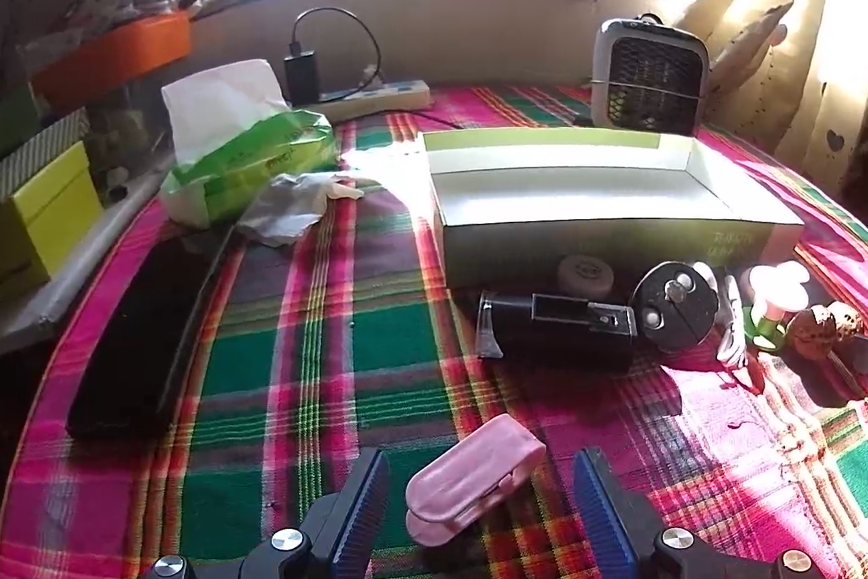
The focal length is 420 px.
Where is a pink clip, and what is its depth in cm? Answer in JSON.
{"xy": [471, 477], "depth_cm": 12.0}
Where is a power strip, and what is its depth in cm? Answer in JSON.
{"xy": [394, 96], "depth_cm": 43.3}
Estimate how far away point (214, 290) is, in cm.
21.4
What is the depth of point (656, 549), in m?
0.073
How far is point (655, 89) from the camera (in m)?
0.328
